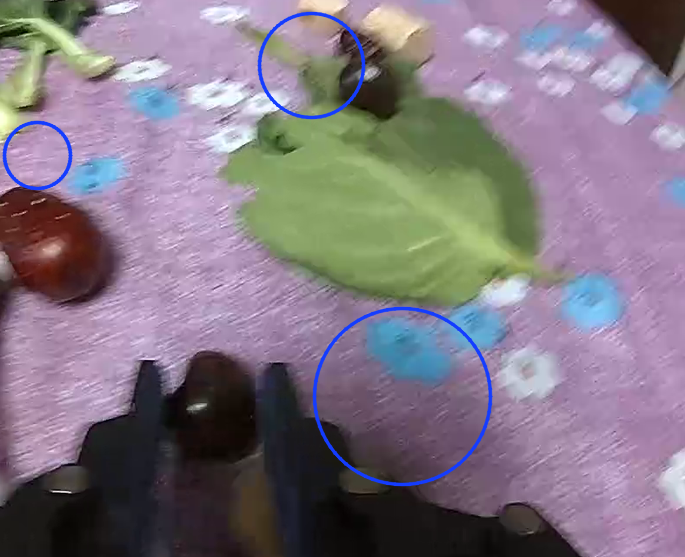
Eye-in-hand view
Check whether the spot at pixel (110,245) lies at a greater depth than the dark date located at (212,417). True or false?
true
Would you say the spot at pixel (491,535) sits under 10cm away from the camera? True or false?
true
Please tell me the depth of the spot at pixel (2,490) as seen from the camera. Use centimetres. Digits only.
11.3
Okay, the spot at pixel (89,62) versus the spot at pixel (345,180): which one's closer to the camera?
spot at pixel (345,180)
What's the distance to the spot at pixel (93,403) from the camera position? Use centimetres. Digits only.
13.5
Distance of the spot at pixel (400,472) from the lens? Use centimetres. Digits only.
13.8
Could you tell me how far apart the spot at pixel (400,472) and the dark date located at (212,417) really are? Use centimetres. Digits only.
5.3
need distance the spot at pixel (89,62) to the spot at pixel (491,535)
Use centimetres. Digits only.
25.3
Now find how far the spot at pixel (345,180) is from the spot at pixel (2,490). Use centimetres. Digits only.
14.9
